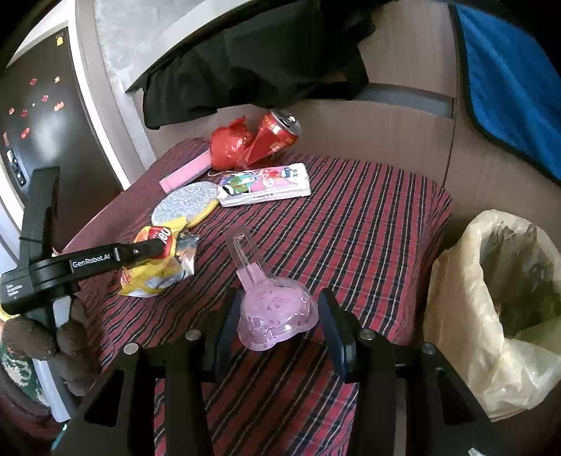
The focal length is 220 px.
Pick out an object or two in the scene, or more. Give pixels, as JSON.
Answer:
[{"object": "clear pink heart-shaped plastic container", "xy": [277, 314]}, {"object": "blue towel", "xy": [512, 77]}, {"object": "bin", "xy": [498, 305]}, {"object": "brown plush toy", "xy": [46, 337]}]

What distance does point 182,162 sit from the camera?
16.89 inches

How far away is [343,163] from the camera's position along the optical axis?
295mm

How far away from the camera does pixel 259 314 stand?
0.385ft

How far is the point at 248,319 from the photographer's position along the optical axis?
0.12 meters

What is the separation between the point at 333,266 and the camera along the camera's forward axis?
0.18m

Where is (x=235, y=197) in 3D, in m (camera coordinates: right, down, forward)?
(-0.052, -0.046, 0.247)

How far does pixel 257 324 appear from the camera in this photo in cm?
11.4

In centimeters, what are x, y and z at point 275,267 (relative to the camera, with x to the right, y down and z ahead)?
(-0.3, 2.7, 18.8)

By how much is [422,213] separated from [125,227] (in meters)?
0.43

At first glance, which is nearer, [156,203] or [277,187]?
[277,187]

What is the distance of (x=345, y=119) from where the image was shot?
263 millimetres

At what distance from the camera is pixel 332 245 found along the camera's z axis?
7.63 inches

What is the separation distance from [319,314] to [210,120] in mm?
472

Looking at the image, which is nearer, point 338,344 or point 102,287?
point 338,344

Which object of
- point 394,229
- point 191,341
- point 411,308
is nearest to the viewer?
point 191,341

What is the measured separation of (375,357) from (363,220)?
0.17 m

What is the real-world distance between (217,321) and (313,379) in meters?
0.08
